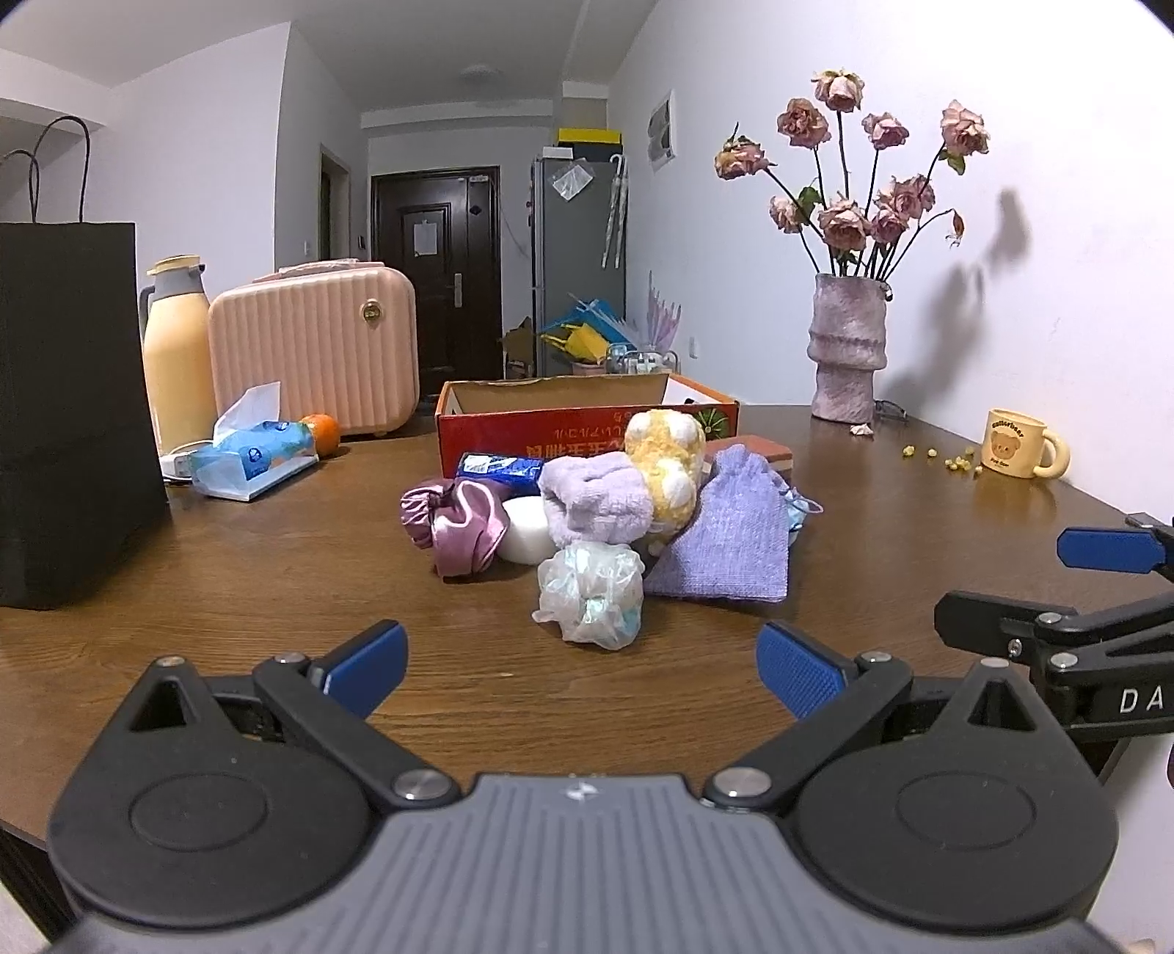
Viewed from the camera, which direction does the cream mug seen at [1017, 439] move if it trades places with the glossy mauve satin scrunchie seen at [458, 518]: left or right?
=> left
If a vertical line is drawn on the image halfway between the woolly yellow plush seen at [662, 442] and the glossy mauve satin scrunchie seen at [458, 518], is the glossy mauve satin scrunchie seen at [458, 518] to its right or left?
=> left
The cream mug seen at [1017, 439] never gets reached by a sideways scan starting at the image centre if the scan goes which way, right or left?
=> left
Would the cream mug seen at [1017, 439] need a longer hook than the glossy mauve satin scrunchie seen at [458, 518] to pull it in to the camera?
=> yes
